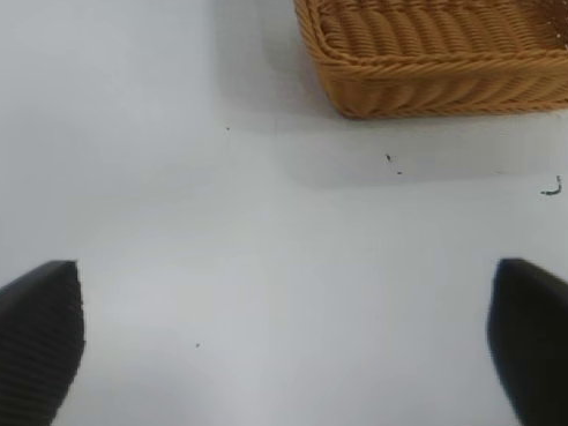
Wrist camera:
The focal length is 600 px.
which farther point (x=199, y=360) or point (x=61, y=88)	Point (x=61, y=88).
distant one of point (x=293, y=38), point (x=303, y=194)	Point (x=293, y=38).
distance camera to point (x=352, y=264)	0.332 m.
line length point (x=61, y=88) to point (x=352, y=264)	0.222 m.
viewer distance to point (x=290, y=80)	0.406 m.
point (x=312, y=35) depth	0.328 m.
